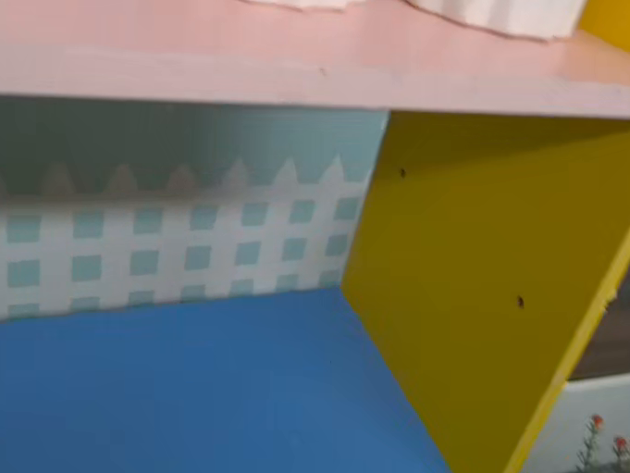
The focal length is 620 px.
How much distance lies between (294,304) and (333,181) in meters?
0.250

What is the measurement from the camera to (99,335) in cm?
42.7

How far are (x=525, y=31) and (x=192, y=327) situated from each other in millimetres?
302

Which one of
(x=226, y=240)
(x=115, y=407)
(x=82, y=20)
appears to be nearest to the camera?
(x=82, y=20)

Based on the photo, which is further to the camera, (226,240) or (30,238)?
(226,240)

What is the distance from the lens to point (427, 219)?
42.0 centimetres

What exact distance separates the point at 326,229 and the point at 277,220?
70 mm

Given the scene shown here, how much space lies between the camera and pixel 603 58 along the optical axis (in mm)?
259

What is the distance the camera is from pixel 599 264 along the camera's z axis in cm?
30.5

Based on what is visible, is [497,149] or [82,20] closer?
[82,20]

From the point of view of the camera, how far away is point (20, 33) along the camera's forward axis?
0.144 m

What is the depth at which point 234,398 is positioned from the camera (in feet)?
1.365

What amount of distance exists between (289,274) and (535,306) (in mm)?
457

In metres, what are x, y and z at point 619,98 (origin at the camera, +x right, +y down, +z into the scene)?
(0.114, -0.050, 0.236)

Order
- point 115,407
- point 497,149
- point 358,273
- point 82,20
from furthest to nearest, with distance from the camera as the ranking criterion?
point 358,273, point 115,407, point 497,149, point 82,20

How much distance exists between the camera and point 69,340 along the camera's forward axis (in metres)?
0.417

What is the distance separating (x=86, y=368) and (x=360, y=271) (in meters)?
0.213

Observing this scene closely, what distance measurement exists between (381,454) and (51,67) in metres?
0.331

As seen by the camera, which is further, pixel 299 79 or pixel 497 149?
pixel 497 149

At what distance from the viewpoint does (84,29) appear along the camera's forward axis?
0.156m

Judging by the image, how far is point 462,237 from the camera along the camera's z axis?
0.390 m

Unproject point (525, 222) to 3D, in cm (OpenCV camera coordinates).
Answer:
(11.3, -0.9, 34.4)

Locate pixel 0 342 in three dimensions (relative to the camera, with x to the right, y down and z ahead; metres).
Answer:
(-0.206, 0.063, 0.403)
